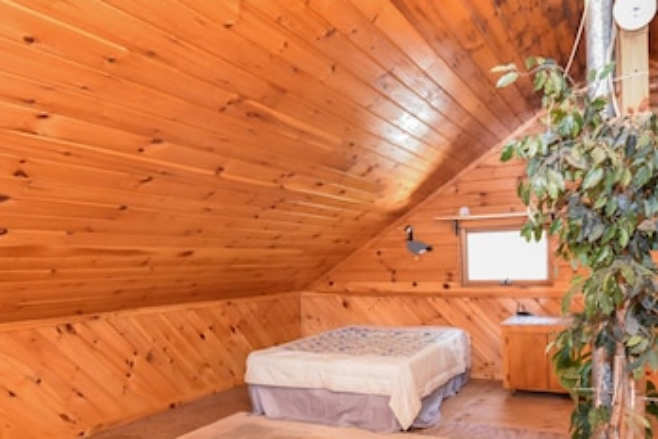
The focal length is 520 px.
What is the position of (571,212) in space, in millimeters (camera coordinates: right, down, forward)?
(911, -22, 1901)

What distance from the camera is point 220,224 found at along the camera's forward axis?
368 cm

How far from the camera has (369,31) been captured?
252cm

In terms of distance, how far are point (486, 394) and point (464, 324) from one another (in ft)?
2.86

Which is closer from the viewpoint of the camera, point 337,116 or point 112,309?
point 337,116

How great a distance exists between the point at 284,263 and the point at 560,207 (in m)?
3.43

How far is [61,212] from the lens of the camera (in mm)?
2709

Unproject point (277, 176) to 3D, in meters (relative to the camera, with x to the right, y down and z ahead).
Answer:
(-0.32, -0.26, 3.43)

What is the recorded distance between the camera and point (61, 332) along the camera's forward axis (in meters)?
3.81

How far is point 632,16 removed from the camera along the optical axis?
7.07 feet

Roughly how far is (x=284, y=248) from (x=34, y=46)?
311 centimetres

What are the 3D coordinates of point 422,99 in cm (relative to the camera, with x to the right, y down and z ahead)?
(61, -76, 340)

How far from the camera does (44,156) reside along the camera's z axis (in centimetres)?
229

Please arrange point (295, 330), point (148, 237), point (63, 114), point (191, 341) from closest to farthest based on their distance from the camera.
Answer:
1. point (63, 114)
2. point (148, 237)
3. point (191, 341)
4. point (295, 330)

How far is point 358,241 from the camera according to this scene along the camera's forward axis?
5594 mm

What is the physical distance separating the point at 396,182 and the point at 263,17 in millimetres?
2540

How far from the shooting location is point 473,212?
519 cm

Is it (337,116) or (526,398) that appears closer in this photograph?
(337,116)

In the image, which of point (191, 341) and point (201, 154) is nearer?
point (201, 154)

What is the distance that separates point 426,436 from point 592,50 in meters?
2.57

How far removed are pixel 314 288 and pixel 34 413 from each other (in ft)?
10.4

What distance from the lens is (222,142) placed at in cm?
281

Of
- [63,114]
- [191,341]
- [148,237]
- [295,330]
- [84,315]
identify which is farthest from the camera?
[295,330]
